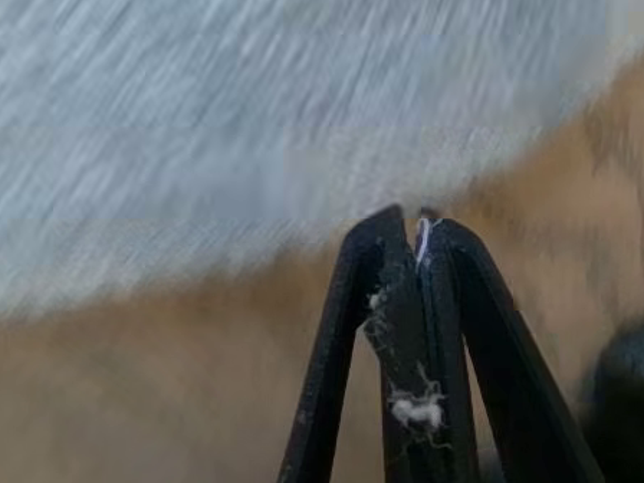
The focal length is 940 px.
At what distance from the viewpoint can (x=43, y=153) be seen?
0.206m

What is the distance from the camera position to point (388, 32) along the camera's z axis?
207 mm

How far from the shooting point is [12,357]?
0.290m

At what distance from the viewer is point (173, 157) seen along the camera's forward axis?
218mm

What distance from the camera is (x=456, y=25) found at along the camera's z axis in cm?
21.3

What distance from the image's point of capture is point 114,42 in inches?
7.45

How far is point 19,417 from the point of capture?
314 millimetres

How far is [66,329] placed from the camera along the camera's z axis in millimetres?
290

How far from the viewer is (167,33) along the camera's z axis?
0.626 ft
